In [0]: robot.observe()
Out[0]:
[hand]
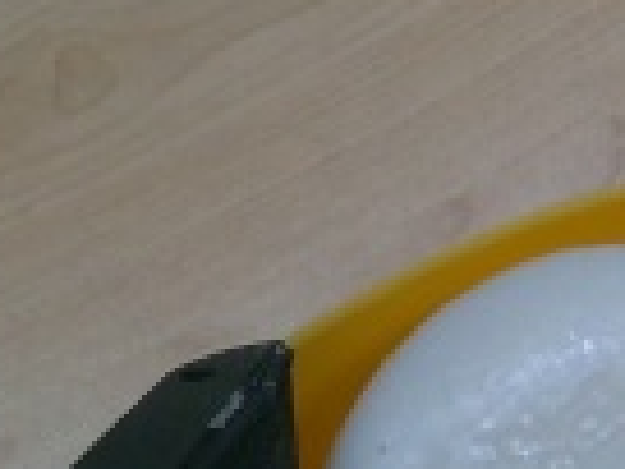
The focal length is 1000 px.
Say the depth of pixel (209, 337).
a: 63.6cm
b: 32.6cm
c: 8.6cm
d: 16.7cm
d
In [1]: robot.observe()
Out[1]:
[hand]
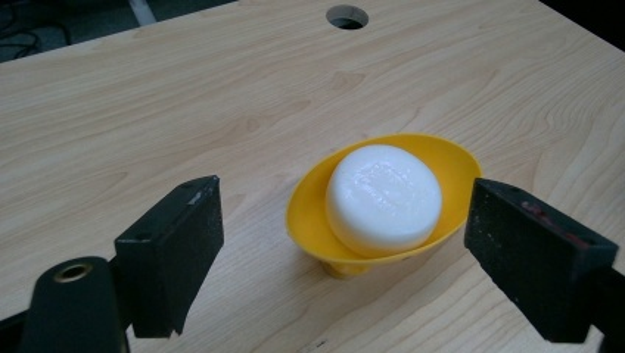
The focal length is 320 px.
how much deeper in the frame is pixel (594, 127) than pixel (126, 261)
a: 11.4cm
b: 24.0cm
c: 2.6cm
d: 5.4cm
b
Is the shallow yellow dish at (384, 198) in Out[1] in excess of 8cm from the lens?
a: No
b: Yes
b
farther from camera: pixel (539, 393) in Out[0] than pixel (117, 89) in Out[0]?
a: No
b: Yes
a
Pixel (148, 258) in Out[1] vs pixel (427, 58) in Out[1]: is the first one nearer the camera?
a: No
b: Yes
b
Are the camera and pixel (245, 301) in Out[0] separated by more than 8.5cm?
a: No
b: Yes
b
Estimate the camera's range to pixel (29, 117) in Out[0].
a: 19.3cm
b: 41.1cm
a
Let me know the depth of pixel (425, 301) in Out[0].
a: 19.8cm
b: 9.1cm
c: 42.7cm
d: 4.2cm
b
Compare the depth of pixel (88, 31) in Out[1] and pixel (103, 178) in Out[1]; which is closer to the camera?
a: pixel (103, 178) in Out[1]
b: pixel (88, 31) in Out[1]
a
